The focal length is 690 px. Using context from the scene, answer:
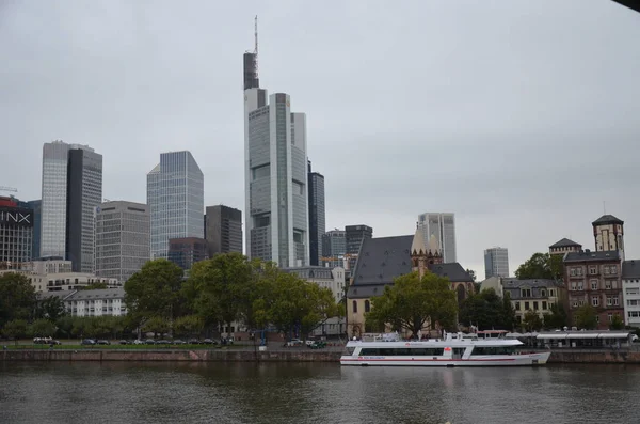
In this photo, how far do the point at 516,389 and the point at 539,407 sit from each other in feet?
36.2

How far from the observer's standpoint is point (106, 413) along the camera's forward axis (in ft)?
193

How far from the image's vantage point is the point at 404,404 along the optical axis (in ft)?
200

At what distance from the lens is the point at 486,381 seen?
75.8 m

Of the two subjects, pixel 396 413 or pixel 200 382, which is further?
pixel 200 382

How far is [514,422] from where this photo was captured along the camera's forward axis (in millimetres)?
51469

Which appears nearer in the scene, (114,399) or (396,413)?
(396,413)

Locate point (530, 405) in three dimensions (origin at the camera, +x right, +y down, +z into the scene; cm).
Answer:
(1775, 1627, 5844)

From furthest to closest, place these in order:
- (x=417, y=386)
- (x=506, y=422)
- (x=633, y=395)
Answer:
(x=417, y=386), (x=633, y=395), (x=506, y=422)

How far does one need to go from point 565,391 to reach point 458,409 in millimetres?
14263

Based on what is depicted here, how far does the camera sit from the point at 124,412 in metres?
59.3

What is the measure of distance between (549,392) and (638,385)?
9.90 metres

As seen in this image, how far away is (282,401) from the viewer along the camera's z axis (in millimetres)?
63531

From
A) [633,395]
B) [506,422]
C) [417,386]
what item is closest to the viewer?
[506,422]

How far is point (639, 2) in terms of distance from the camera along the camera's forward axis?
17.1 metres

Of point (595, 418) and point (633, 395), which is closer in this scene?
point (595, 418)

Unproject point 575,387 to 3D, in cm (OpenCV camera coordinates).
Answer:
(2502, 1713, 6794)

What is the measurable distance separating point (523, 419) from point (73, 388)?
49301mm

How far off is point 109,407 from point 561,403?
130 ft

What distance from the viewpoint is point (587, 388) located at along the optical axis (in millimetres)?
66812

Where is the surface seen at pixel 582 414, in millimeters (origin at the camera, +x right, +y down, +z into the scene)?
(20353, 15688, 53688)

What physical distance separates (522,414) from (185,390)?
3551 cm

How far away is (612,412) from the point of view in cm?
5397
